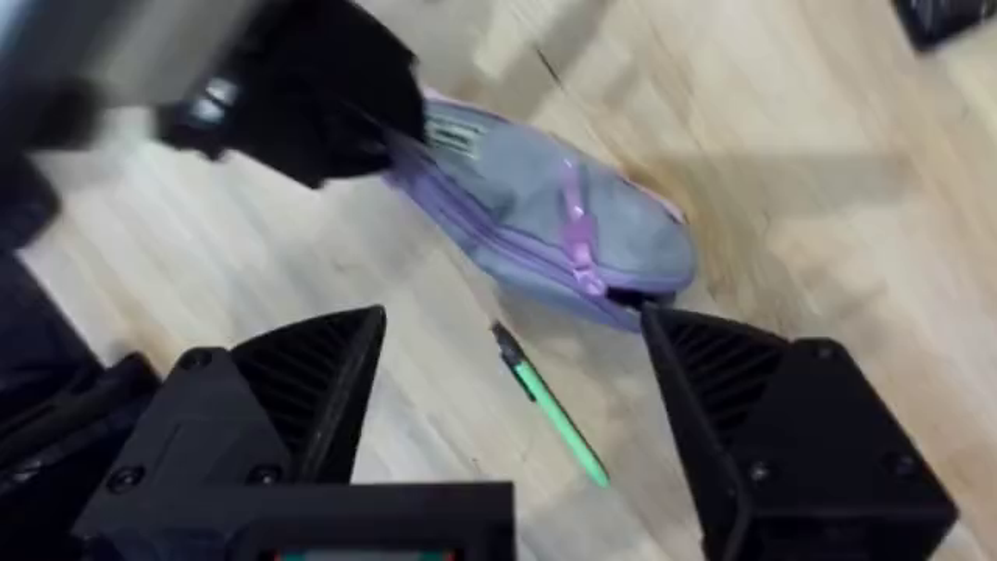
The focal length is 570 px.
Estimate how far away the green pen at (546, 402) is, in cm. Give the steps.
Physical size ≈ 14.5 cm
Opposite edges: (493, 326), (605, 487)
Apparent size = sqrt((605 - 493)^2 + (487 - 326)^2) = 196 px
Distance from the camera = focal length * physical size / apparent size = 570 * 14.5 / 196 = 42.2 cm
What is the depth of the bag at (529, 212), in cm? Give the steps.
Physical size ≈ 18.2 cm
Opposite edges: (390, 142), (681, 288)
Apparent size = sqrt((681 - 390)^2 + (288 - 142)^2) = 326 px
Distance from the camera = focal length * physical size / apparent size = 570 * 18.2 / 326 = 31.8 cm
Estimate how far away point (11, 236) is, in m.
0.47
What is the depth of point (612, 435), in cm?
41.6
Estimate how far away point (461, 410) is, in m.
0.44
